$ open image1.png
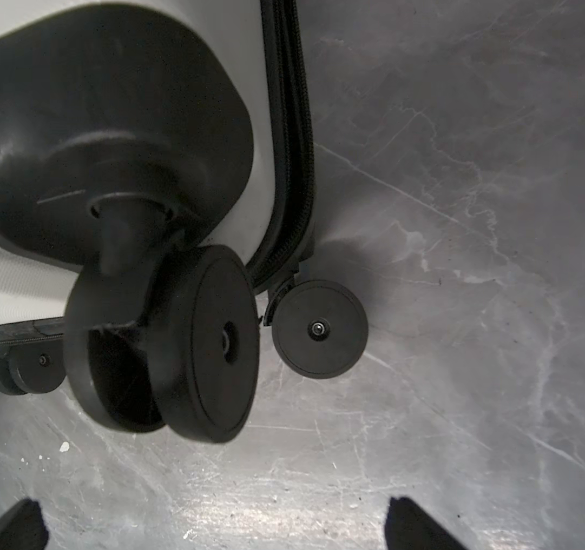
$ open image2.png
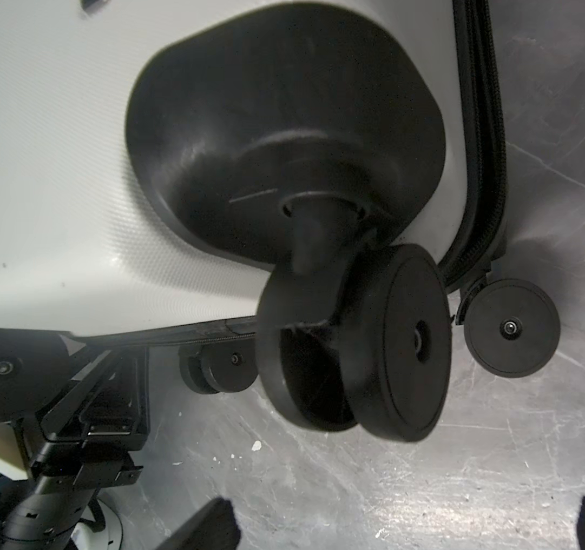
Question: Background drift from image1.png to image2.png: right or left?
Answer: Right.

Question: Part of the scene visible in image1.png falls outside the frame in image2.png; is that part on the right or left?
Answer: Right.

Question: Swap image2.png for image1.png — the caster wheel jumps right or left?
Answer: Left.

